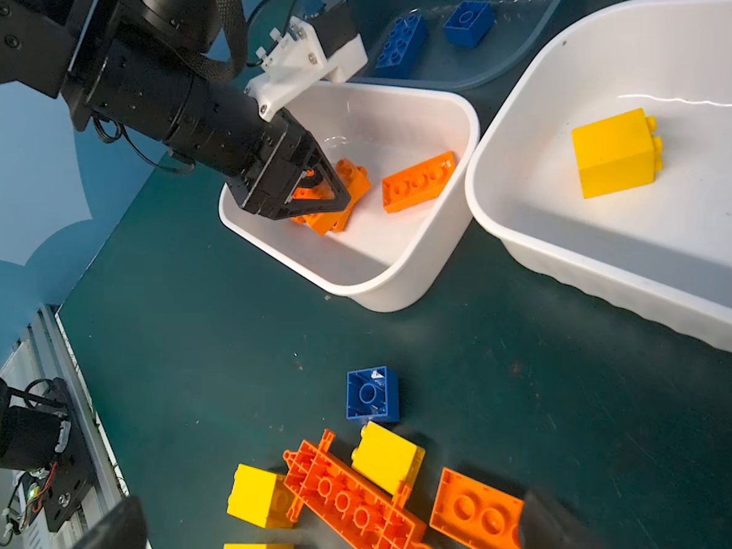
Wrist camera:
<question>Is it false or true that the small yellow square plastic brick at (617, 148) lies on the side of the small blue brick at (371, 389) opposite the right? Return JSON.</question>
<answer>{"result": "false"}</answer>
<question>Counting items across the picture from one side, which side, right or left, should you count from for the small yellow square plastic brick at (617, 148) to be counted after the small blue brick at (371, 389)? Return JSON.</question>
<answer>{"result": "left"}</answer>
